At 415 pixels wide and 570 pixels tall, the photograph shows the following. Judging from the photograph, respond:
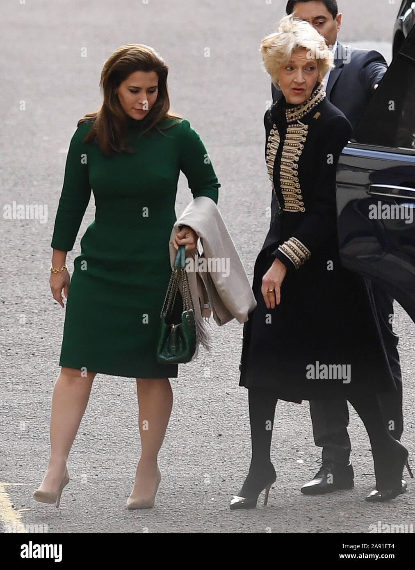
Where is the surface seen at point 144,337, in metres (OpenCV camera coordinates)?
(-0.24, 0.20, 7.57)

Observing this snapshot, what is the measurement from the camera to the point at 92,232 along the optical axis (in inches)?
300

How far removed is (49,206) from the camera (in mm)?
16219

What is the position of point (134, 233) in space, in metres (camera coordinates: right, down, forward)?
(-0.27, -0.19, 7.49)

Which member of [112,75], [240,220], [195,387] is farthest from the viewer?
[240,220]

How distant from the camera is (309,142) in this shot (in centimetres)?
724

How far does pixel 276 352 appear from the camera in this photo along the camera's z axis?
751cm

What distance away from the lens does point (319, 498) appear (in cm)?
784

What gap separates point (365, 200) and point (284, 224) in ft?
2.63

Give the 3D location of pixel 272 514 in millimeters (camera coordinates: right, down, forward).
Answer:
(242, 856, 7527)

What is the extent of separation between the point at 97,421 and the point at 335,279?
2170 millimetres

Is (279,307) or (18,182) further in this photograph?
(18,182)

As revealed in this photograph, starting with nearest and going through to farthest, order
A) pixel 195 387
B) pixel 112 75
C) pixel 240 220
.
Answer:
pixel 112 75 < pixel 195 387 < pixel 240 220

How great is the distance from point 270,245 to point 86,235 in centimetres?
70

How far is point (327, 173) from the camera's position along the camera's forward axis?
7.18 meters

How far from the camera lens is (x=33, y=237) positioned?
48.3ft

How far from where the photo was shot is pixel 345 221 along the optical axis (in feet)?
22.4

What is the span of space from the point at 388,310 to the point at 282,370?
3.04 feet

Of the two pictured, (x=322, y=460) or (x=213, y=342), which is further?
(x=213, y=342)

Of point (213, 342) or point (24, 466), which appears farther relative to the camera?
point (213, 342)

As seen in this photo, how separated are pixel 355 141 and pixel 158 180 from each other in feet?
2.87

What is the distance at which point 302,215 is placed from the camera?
7.40m

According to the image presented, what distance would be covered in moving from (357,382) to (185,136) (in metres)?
1.12
